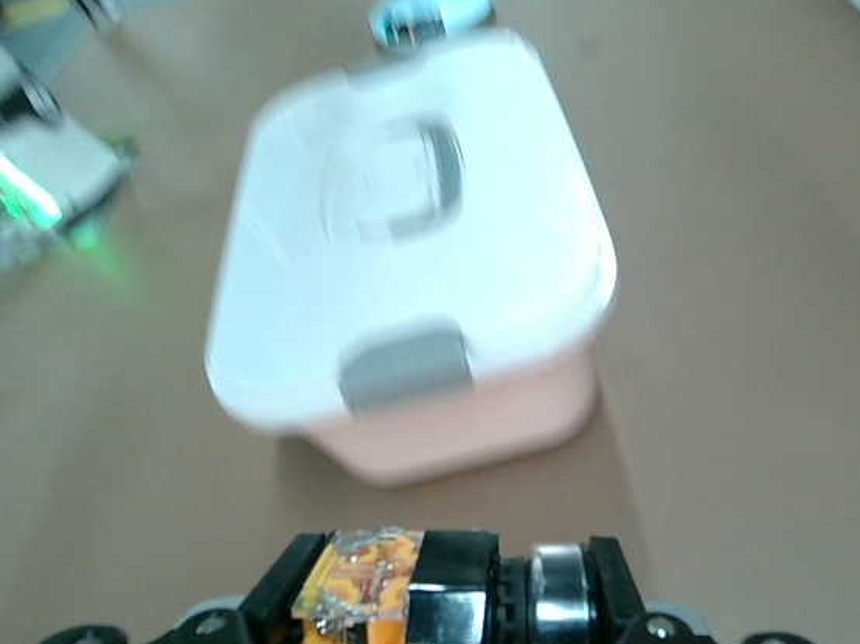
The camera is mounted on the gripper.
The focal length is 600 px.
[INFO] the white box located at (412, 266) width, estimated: 22.9cm
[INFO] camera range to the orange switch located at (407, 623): 11.8cm
